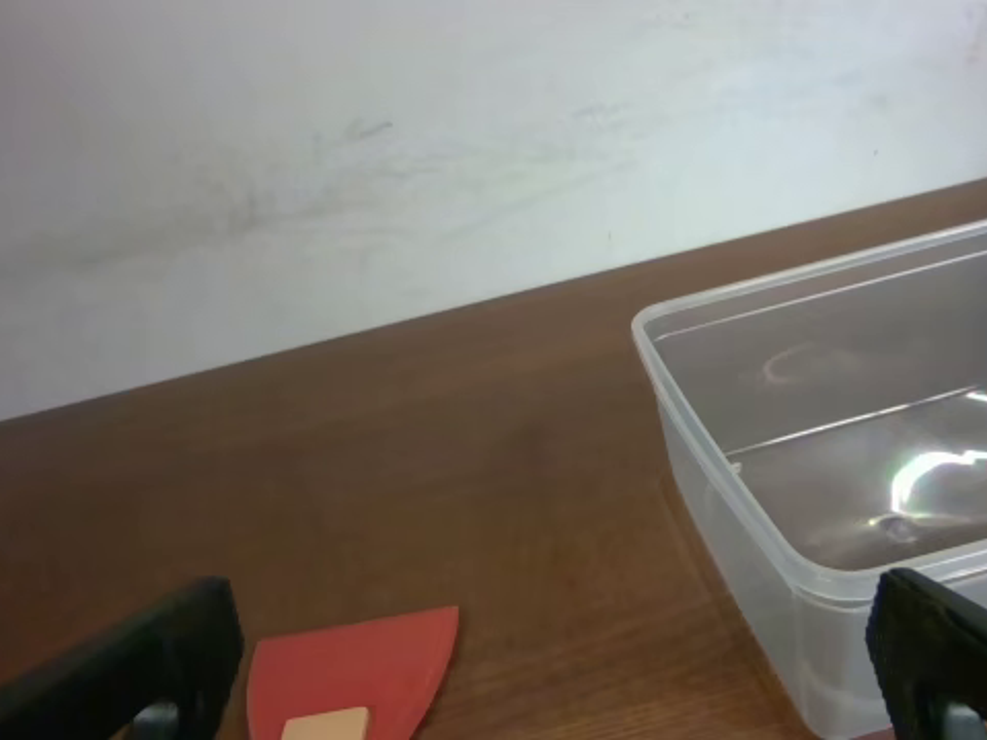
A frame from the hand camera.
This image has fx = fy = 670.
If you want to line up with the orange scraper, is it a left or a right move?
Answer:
left
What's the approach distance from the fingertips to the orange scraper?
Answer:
5.2 inches
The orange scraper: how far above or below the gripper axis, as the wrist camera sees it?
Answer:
6.7 inches down
